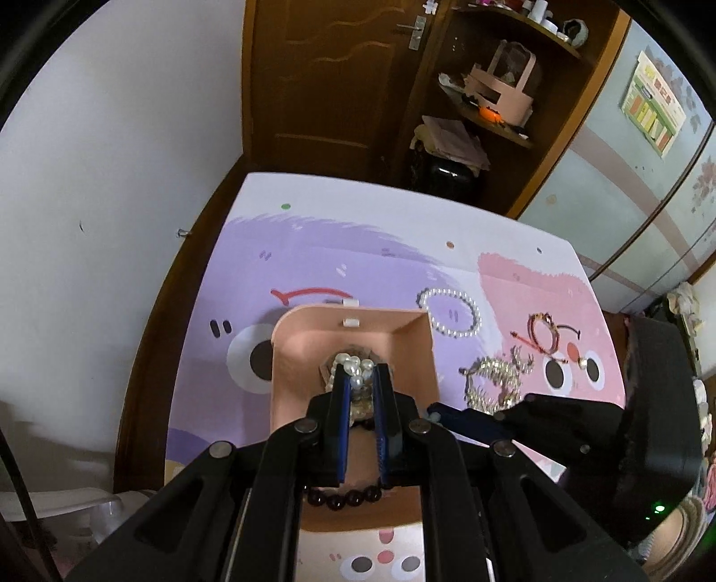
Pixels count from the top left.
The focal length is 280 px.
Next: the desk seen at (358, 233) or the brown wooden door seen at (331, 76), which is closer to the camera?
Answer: desk
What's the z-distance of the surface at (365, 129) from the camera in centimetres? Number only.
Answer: 126.7
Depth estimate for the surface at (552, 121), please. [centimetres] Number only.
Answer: 57.6
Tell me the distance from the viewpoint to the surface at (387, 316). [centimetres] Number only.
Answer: 24.3
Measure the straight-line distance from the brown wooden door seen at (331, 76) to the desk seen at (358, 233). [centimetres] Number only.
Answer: 121.2
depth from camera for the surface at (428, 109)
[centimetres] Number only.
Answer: 110.6
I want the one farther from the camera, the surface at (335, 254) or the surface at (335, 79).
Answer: surface at (335, 79)
